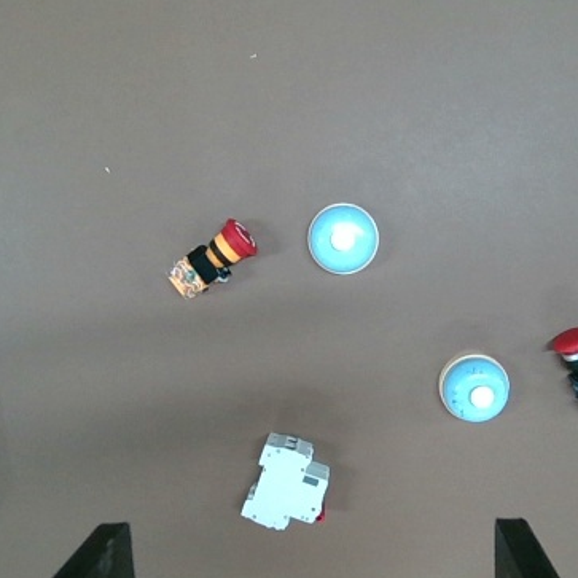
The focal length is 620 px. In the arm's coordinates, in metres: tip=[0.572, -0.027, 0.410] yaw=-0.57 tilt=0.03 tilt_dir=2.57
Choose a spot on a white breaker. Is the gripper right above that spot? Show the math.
White breaker: pixel (284, 484)
Where the gripper would land: (349, 321)
Error right in the image ≈ -0.061 m
Error up in the image ≈ -0.145 m
Image right, in the arm's axes = (cos(yaw), sin(yaw)) = (cos(-0.57), sin(-0.57)) = (0.842, -0.540)
Image up, in the arm's axes = (-sin(yaw), cos(yaw)) = (0.540, 0.842)
Move = error right · image right + error up · image up = -0.061 · (0.842, -0.540) + (-0.145) · (0.540, 0.842) = (-0.130, -0.089) m
New position = tip + move = (0.572, -0.027) + (-0.130, -0.089) = (0.442, -0.116) m
Length of the move = √((-0.130)² + (-0.089)²) = 0.158 m
Lined up (within 0.02 m)? 0.158 ≥ 0.02, so no
